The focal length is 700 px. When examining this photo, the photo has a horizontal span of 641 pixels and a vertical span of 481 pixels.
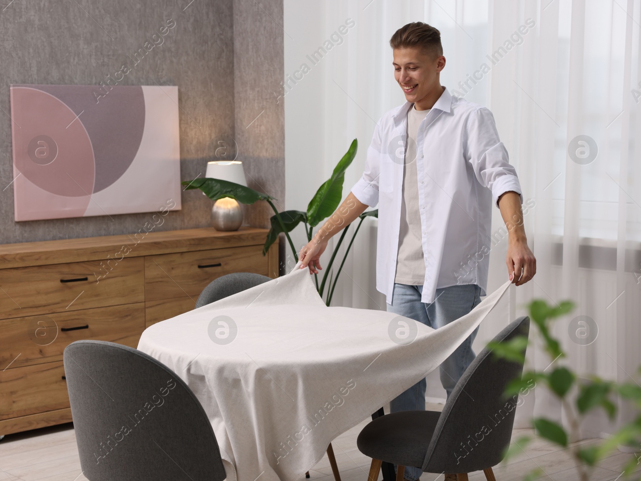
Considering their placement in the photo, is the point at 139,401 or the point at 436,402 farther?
the point at 436,402

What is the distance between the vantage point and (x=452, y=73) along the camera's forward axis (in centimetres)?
378

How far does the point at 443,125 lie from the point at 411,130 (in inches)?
6.1

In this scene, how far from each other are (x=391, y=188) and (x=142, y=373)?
1316 millimetres

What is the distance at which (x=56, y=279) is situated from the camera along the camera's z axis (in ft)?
11.8

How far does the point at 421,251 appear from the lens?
2.64 meters

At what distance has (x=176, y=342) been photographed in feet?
7.01

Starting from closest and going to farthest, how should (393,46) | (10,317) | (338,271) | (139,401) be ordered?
1. (139,401)
2. (393,46)
3. (10,317)
4. (338,271)

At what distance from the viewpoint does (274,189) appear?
457 centimetres

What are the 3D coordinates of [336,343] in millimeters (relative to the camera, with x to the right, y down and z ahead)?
(47, 309, 2098)

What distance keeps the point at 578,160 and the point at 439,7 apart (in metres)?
1.19

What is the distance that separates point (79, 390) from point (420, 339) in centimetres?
94

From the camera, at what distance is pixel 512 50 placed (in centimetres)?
350

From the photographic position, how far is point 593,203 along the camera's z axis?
10.9 feet

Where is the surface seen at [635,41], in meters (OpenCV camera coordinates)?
(1.38, -0.88, 3.08)

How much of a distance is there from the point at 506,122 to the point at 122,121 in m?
2.27

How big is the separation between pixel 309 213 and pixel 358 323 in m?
1.55

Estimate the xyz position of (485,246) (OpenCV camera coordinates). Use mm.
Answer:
(628, 24, 2661)

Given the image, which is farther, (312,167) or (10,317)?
(312,167)

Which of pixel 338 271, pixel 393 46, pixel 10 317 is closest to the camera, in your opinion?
pixel 393 46

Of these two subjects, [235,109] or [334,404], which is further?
[235,109]

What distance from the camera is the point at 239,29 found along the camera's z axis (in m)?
4.74

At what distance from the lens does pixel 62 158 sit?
4012 millimetres
